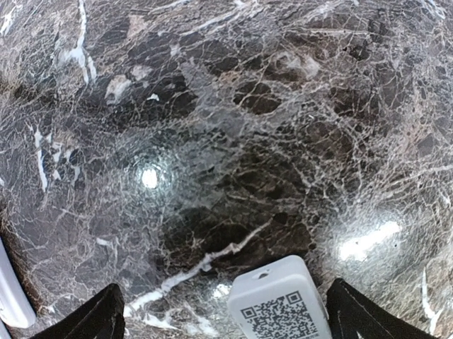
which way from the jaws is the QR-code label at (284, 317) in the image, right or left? right
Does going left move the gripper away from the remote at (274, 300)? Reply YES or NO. YES.
